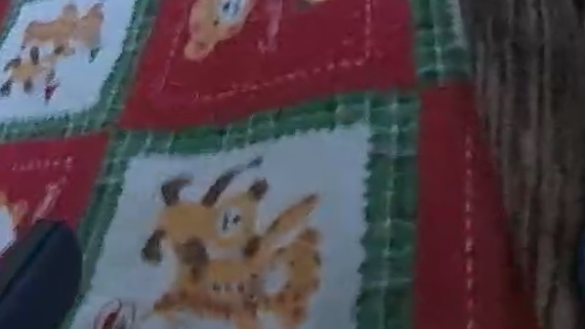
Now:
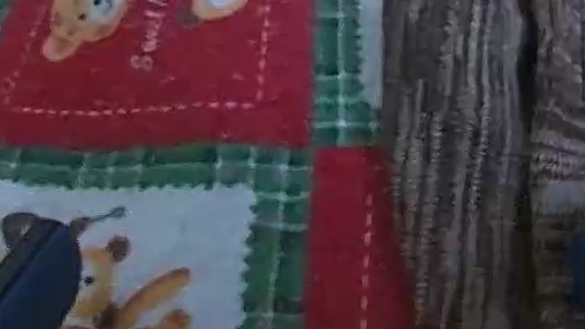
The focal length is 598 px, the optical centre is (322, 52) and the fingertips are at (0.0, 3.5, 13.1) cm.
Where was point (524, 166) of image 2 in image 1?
[582, 64]
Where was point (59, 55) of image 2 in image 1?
[198, 54]
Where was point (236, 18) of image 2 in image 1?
out of view
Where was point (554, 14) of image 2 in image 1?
out of view
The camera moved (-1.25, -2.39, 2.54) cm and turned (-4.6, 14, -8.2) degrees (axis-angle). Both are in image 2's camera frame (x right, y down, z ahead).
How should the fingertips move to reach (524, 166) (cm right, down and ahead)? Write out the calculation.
In image 1: (582, 64)
Lens distortion: noticeable, but triangulation still works here
Corrected for the turn = (582, 64) rotated by (4.6, -14, 8.2) degrees = (422, 41)
Disparity in y = 41 - 166 = -125 px
Pixels from centre = 41 - 52 = -11 px
Depth = (focal length * move down - pixels from centre * move ahead) / disparity = (598 * (-2.39) - (-11) * 2.54) / (-125) = (-1429.22 - (-27.94)) / (-125) = -1401.28 / (-125) = 11.2 cm
Right of the camera ~ 4.0 cm
Down from the camera ~ 2.2 cm
Offset = (right, down, depth) - fingertips = (4.0, 2.2, 11.2) - (0.0, 3.5, 13.1) = (4.0, -1.3, -1.9) cm
Is that point where the fingertips would close? maybe
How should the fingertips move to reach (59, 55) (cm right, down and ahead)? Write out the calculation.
In image 1: (198, 54)
Lens distortion: noticeable, but triangulation still works here
Corrected for the turn = (198, 54) rotated by (4.6, -14, 8.2) degrees = (38, -27)
Disparity in y = -27 - 55 = -82 px
Pixels from centre = -27 - 52 = -79 px
Depth = (focal length * move down - pixels from centre * move ahead) / disparity = (598 * (-2.39) - (-79) * 2.54) / (-82) = (-1429.22 - (-200.66)) / (-82) = -1228.56 / (-82) = 15.0 cm
Right of the camera ~ -7.1 cm
Down from the camera ~ 0.1 cm
Offset = (right, down, depth) - fingertips = (-7.1, 0.1, 15.0) - (0.0, 3.5, 13.1) = (-7.1, -3.4, 1.9) cm
Is that point where the fingertips would close? no
